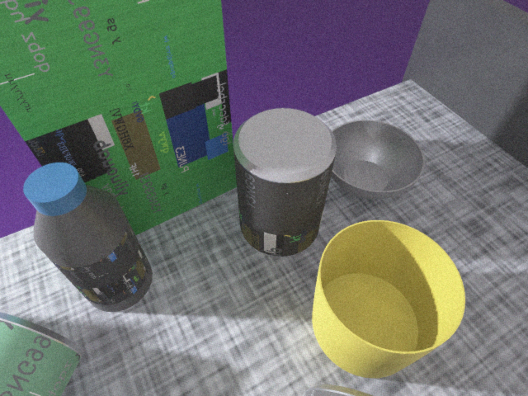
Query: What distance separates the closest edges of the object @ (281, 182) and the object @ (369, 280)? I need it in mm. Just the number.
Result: 31
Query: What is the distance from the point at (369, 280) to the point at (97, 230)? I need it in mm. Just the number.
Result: 215
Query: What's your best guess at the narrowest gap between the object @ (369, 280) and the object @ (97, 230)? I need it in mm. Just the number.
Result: 133
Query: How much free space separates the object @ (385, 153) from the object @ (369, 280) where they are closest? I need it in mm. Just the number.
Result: 60
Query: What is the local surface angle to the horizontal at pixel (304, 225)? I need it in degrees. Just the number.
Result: 90
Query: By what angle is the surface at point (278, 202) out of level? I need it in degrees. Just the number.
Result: 90
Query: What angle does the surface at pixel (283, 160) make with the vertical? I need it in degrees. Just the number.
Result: 90
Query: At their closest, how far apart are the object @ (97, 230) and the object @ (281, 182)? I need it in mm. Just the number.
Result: 84
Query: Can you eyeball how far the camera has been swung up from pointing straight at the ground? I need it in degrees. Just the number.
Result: 37
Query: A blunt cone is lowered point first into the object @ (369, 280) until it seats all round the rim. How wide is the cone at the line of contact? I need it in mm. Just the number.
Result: 88
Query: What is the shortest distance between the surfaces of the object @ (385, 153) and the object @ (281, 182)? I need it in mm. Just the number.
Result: 21
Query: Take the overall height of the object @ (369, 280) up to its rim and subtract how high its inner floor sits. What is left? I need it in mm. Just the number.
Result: 74
